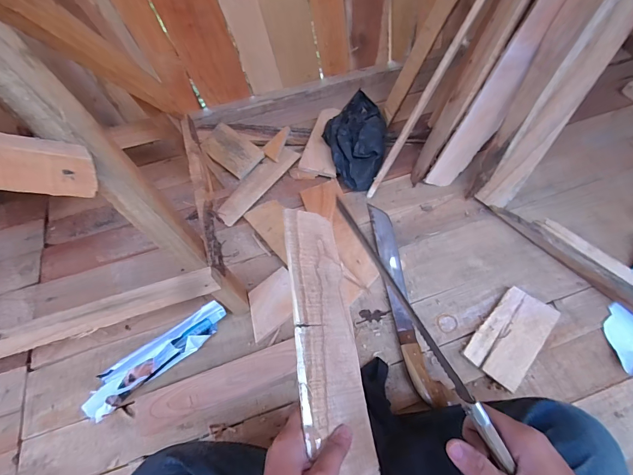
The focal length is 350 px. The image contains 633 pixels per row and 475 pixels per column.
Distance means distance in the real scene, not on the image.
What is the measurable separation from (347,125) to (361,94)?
11.4cm

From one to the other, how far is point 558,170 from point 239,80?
2.774 ft

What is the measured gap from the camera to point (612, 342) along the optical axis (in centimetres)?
60.5

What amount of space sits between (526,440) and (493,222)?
0.588m

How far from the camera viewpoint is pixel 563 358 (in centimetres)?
60.4

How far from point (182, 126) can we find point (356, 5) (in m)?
0.570

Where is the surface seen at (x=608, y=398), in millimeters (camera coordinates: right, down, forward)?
(489, 268, 561)

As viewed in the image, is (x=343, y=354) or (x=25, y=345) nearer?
(x=343, y=354)

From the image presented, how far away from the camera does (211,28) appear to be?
82.9cm

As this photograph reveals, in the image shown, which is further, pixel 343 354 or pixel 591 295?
pixel 591 295

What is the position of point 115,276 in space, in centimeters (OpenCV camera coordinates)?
(-43.2, 8.4, 76.5)

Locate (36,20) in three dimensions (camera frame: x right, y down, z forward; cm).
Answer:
(-23.8, -18.5, 30.4)

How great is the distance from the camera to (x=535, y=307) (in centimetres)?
63.9

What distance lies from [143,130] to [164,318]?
0.390m

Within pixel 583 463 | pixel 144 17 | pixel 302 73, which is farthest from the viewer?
pixel 302 73

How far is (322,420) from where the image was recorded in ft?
1.061

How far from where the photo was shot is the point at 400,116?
867 mm

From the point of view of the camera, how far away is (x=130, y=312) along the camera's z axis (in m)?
0.540

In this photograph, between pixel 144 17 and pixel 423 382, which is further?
pixel 144 17

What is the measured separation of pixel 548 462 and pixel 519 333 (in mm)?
428

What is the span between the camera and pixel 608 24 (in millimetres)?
602

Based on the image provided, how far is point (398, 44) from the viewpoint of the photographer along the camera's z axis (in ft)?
3.398

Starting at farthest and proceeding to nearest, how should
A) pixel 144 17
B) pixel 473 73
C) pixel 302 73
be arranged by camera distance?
pixel 302 73 → pixel 144 17 → pixel 473 73
